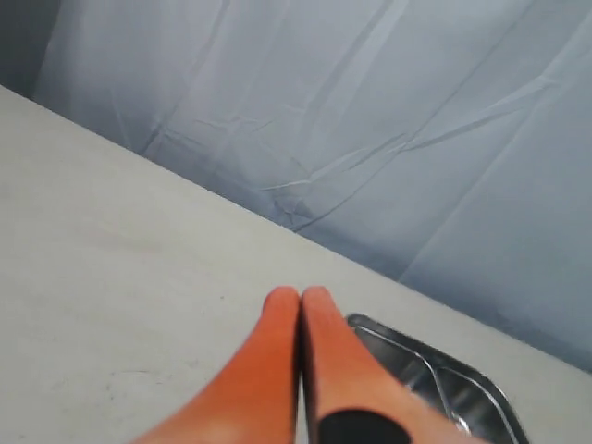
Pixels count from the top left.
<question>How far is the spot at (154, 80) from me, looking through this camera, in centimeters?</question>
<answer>68.7 centimeters.</answer>
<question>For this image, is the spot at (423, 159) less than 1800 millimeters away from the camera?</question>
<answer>Yes.</answer>
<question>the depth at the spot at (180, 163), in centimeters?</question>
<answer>74.0 centimeters.</answer>
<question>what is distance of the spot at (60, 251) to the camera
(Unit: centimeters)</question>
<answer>43.1 centimeters.</answer>
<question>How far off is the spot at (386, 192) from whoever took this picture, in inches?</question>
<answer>30.2 inches.</answer>
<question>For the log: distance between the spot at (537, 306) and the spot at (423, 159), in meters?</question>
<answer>0.387 meters.</answer>
